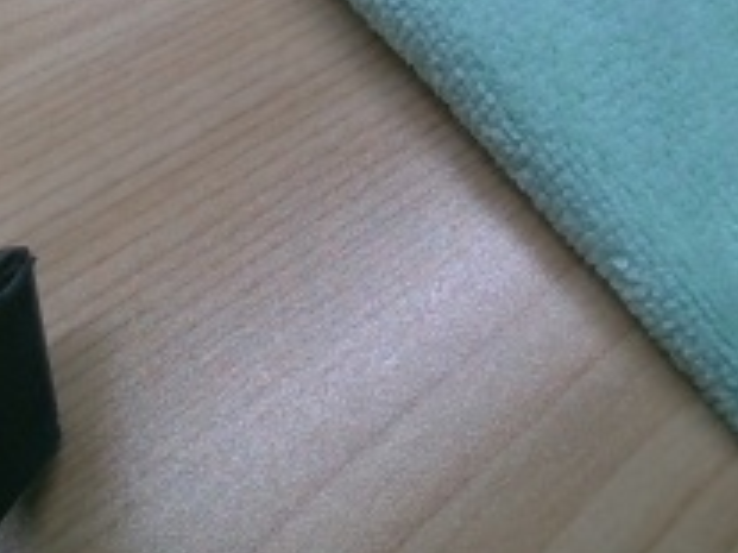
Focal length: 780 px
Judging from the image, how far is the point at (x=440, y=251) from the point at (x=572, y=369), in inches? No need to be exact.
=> 1
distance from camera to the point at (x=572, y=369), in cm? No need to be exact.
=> 10
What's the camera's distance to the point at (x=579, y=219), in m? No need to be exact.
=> 0.09
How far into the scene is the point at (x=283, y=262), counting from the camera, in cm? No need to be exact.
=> 10
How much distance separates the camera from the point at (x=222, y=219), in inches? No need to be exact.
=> 4
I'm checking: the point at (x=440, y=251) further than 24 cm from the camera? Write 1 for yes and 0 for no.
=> 0
